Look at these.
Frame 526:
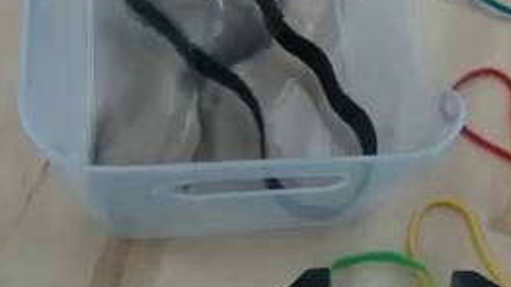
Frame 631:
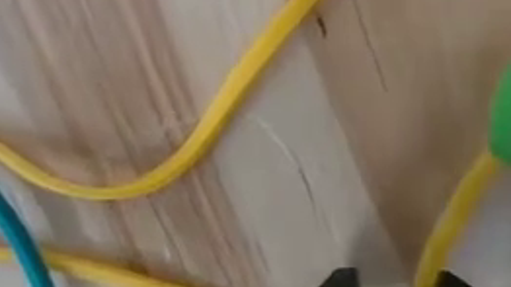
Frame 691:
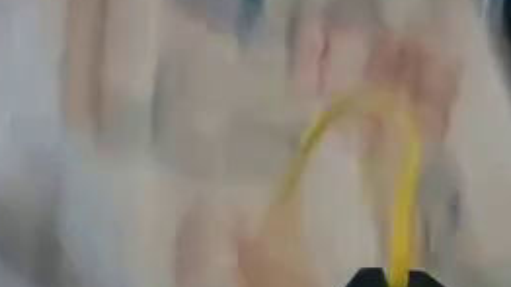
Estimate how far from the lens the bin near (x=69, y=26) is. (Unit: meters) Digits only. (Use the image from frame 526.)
0.296
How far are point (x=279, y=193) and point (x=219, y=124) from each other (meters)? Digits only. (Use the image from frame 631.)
0.015
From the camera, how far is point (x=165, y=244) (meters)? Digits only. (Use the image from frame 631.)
0.106
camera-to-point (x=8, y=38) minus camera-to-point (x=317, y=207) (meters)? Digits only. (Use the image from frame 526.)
0.039
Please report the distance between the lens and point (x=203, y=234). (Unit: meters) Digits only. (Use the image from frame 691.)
0.357
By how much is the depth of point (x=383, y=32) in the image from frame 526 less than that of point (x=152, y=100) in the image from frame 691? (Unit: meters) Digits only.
0.088
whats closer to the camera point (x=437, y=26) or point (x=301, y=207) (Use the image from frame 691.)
point (x=301, y=207)
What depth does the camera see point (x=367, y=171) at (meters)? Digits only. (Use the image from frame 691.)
0.405
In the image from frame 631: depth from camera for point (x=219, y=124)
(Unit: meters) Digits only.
0.098
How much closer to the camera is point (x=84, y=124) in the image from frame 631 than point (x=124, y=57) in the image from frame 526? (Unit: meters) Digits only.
0.190
